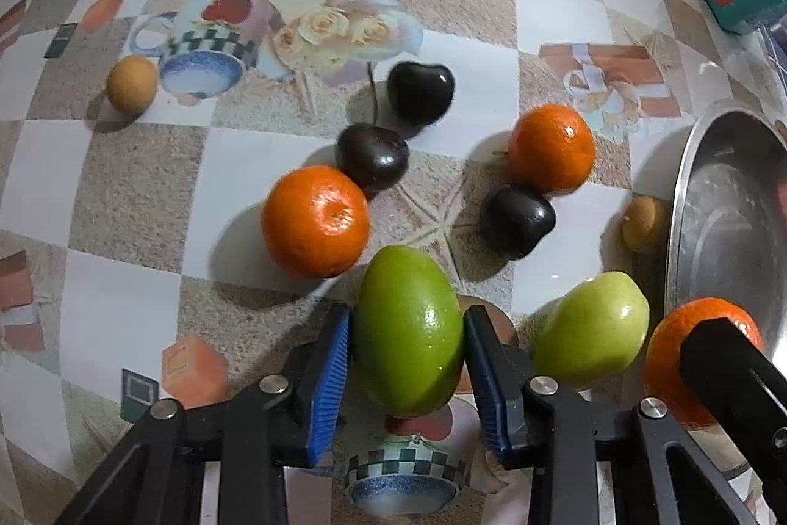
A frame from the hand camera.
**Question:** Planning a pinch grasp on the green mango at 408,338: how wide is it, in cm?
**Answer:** Just about 3.3cm.

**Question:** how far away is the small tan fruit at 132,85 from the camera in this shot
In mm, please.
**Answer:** 119mm or so.

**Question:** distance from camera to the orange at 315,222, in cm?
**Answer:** It's about 11.0cm away.

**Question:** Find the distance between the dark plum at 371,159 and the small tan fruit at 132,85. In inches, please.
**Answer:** I get 4.2in.

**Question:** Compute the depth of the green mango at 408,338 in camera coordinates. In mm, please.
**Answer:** The camera is 101mm from the green mango at 408,338.

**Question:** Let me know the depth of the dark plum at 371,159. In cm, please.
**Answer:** The depth is 12.7cm.

